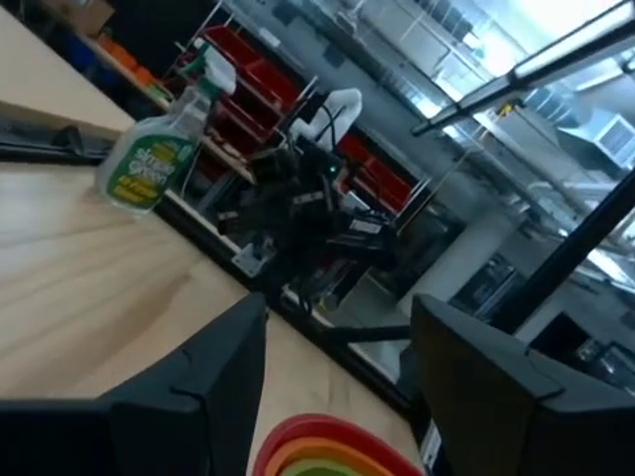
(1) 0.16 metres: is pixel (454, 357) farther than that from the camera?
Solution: No.
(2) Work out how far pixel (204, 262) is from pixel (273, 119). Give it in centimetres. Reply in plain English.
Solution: Pixel (204, 262) and pixel (273, 119) sit about 463.1 centimetres from each other.
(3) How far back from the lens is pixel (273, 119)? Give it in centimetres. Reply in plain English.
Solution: The camera is separated from pixel (273, 119) by 512.7 centimetres.
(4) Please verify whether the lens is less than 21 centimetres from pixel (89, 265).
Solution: No.
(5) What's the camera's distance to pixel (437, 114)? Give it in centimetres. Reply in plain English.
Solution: The distance from the camera to pixel (437, 114) is 513.4 centimetres.
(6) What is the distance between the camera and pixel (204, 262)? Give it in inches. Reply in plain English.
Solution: Pixel (204, 262) sits 29.3 inches from the camera.
